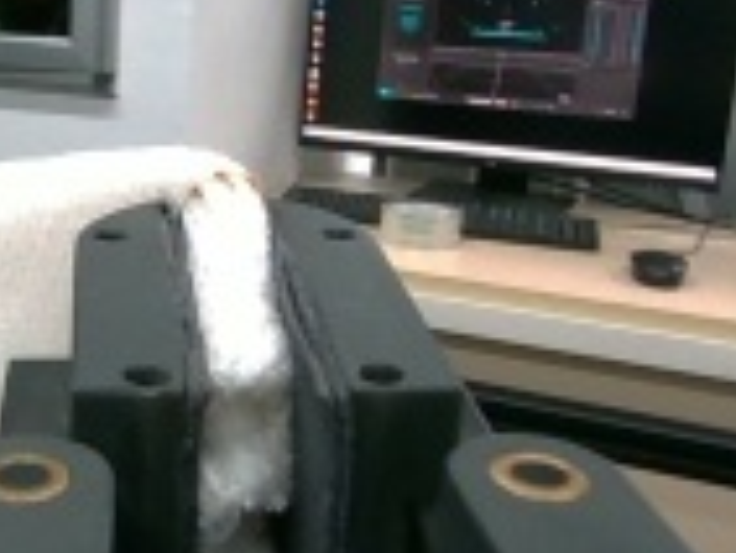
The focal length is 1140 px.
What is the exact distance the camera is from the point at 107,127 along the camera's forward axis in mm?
1441

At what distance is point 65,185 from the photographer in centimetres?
12.4

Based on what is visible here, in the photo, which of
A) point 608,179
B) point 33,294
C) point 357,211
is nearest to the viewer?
point 33,294

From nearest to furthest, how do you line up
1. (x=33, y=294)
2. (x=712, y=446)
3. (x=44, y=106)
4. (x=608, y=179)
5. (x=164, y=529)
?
(x=164, y=529) < (x=33, y=294) < (x=712, y=446) < (x=44, y=106) < (x=608, y=179)

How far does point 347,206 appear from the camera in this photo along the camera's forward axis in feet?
5.38

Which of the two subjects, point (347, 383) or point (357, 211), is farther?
point (357, 211)

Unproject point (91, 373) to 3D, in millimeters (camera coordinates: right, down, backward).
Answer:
(-19, 7, -76)

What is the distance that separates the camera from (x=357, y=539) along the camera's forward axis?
7.9 cm

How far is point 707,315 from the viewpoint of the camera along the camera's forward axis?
4.364ft

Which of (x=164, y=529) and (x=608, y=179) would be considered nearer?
(x=164, y=529)

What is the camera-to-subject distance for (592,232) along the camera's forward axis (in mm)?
1601

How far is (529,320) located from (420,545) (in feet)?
4.19

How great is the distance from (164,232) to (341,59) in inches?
68.01

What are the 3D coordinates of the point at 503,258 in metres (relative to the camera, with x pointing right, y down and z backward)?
(0.162, -0.025, -1.507)

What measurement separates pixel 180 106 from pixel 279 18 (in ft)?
1.10

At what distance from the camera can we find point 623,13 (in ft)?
5.47

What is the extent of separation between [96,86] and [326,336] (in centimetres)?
141.2

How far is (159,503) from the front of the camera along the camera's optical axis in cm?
7.6

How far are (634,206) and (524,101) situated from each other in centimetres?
24.9

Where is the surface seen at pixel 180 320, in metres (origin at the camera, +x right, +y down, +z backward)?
(-0.014, 0.003, -0.085)

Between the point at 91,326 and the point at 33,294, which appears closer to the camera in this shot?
the point at 91,326

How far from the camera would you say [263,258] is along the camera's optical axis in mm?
103
